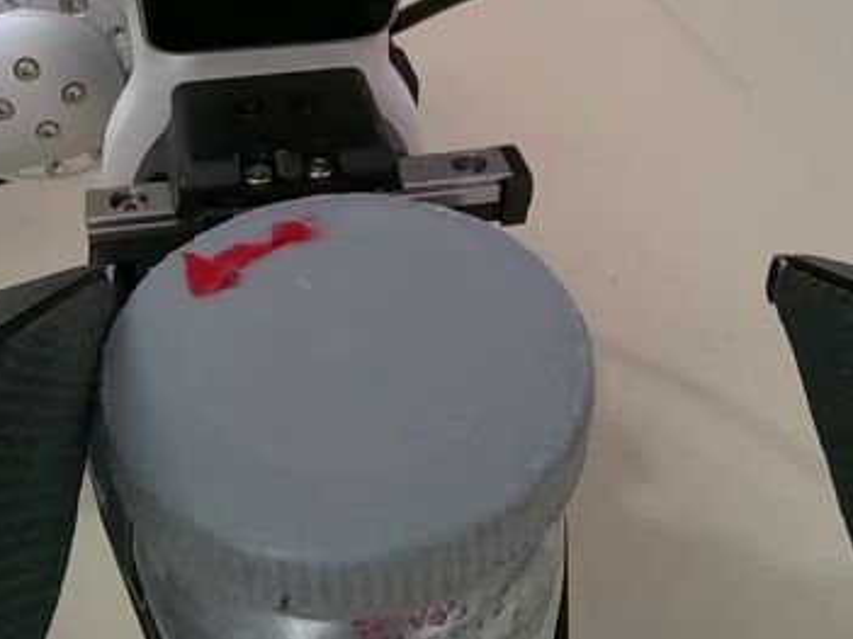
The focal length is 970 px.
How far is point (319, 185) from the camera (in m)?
0.148
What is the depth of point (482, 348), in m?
0.090
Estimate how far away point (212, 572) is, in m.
0.078
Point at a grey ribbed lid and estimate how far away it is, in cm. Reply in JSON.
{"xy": [348, 431], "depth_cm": 8.3}
